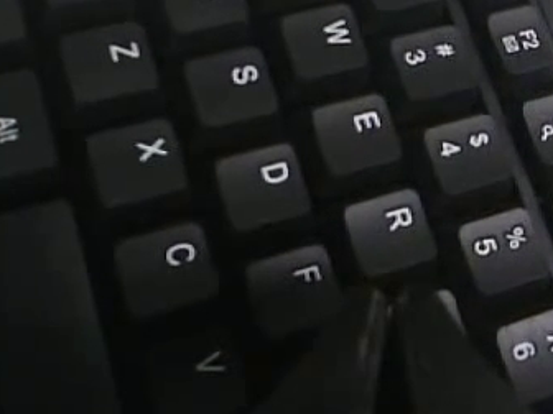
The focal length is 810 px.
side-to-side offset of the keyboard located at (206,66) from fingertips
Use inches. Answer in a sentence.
The lateral move that lines the hand up with the keyboard located at (206,66) is 1.2 in left.
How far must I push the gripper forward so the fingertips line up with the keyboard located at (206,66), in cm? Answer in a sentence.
Along where the gripper points, the separation between its tips and the keyboard located at (206,66) is 4.3 cm.
